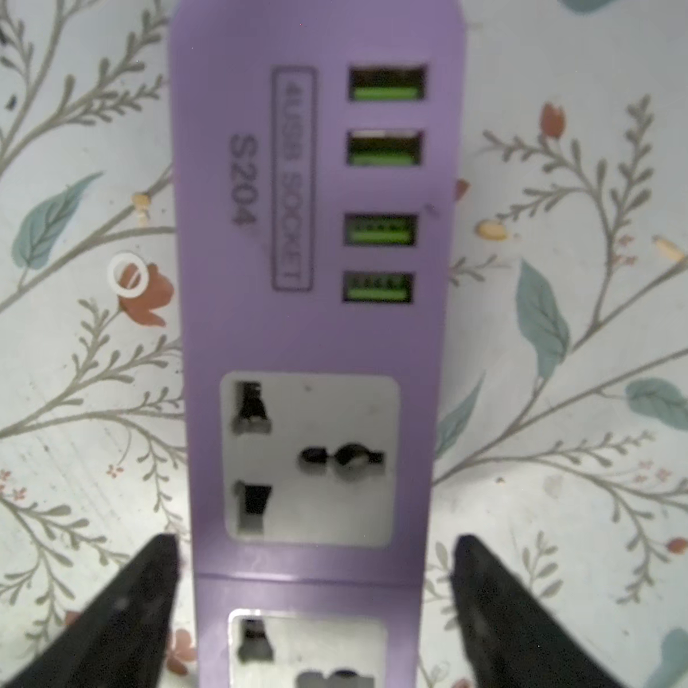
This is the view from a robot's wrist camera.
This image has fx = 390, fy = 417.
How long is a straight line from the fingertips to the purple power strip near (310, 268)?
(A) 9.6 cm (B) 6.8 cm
(B)
